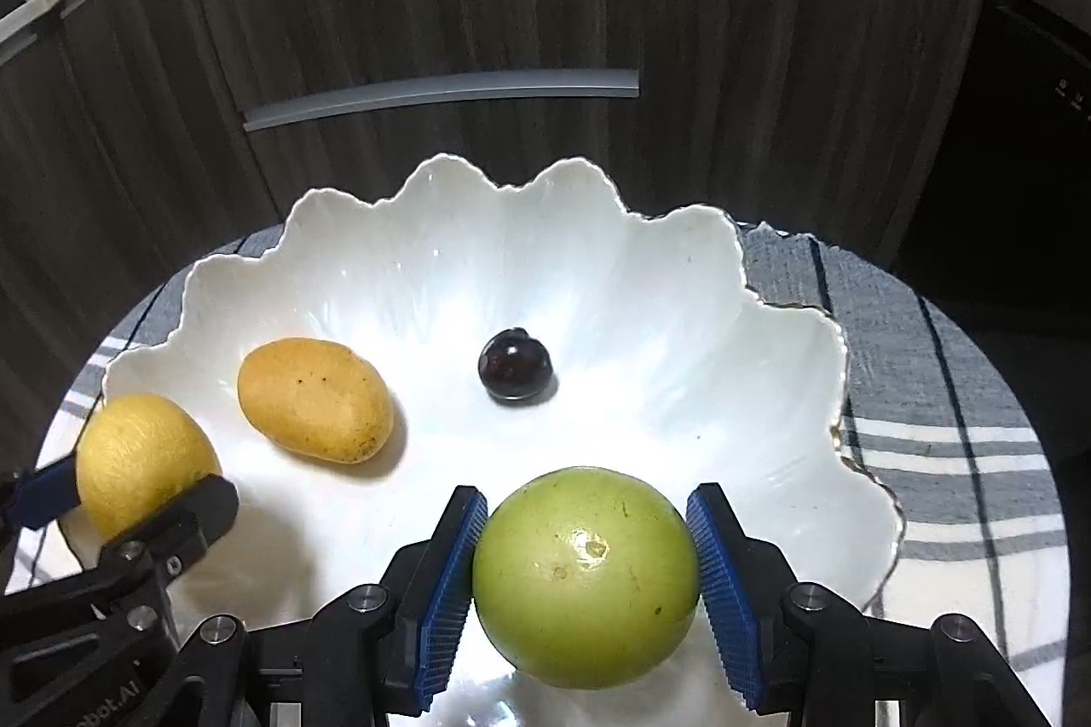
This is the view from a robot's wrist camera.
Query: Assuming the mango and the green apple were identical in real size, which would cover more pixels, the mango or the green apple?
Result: The green apple.
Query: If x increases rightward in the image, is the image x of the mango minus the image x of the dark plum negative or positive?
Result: Negative.
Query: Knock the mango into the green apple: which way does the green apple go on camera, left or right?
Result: Right.
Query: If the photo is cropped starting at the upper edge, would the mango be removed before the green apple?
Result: Yes.
